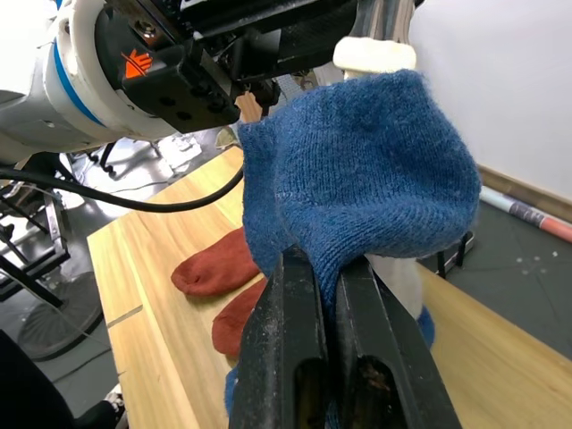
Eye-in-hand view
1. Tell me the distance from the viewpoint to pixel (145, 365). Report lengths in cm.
approximately 34.0 centimetres
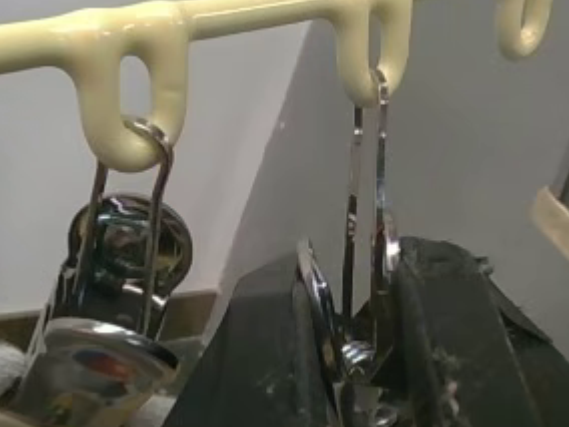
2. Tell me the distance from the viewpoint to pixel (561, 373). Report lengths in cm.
approximately 7.5 centimetres
